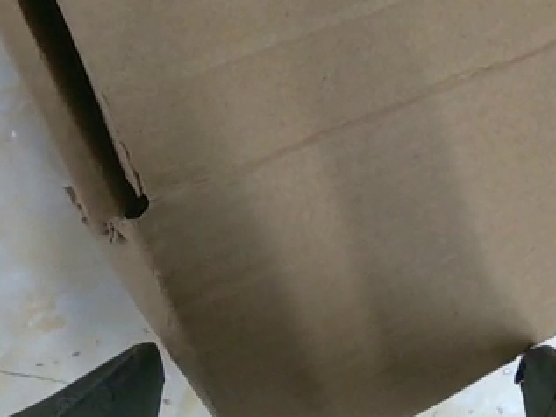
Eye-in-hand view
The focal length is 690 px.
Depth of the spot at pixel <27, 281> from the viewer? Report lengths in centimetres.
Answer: Roughly 18.0 centimetres
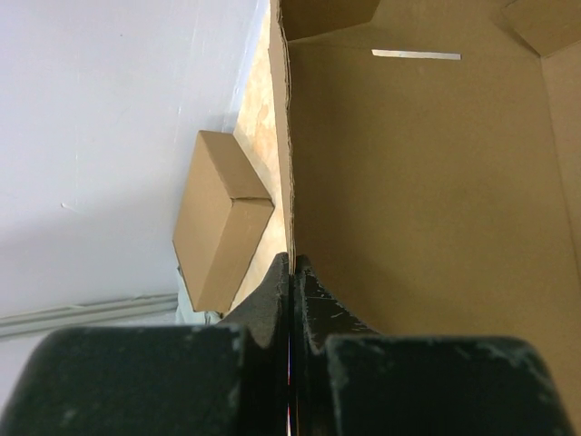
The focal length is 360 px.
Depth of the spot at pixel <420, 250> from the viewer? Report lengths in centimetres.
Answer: Roughly 19.3 centimetres
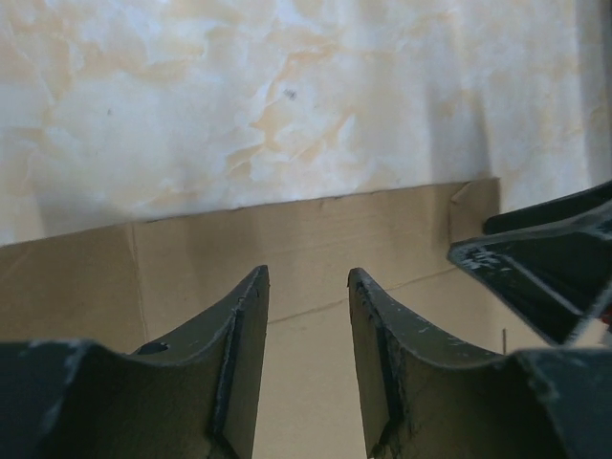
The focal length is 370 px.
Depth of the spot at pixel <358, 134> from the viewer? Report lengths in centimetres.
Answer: Roughly 21.1 centimetres
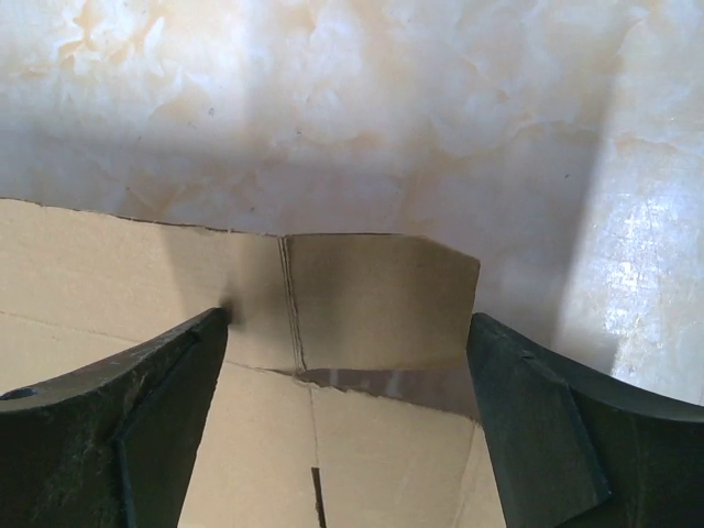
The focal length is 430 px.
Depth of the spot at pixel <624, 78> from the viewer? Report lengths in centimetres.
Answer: Roughly 14.4 centimetres
